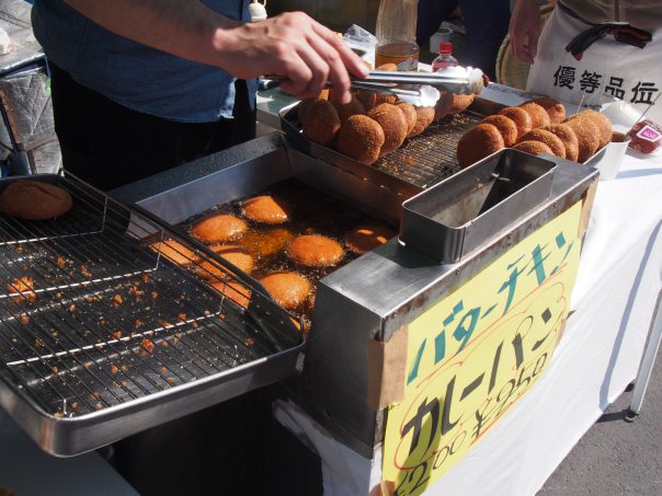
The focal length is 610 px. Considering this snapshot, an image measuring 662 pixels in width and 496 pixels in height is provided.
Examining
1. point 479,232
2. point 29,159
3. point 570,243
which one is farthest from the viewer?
point 29,159

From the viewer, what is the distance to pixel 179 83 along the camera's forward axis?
6.61 feet

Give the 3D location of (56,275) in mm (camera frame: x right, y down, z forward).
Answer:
(-633, 63, 1405)

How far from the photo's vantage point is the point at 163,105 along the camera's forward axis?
6.70 ft

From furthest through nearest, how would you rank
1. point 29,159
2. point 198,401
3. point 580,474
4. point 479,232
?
point 29,159
point 580,474
point 479,232
point 198,401

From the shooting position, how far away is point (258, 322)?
1.32 meters

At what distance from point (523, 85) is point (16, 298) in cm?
372

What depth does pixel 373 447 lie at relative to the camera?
1.27m

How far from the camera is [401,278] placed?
48.5 inches

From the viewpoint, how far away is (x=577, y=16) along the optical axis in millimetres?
3260

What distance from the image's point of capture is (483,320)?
144 centimetres

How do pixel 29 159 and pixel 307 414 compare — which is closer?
pixel 307 414

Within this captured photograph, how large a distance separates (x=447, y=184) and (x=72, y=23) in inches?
50.3

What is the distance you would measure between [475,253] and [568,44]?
234 cm

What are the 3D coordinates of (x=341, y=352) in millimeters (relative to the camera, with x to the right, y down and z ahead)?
(21, 208, 1220)

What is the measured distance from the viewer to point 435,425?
143cm

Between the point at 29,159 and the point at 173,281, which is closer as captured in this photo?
the point at 173,281

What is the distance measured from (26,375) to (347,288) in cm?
62

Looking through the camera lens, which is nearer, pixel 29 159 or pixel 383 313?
pixel 383 313

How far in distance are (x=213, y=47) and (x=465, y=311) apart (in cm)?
80

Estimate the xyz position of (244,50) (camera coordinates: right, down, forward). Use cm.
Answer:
(-19, -43, 132)

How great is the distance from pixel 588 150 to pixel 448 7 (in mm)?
3877

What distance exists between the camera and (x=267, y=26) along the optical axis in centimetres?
134
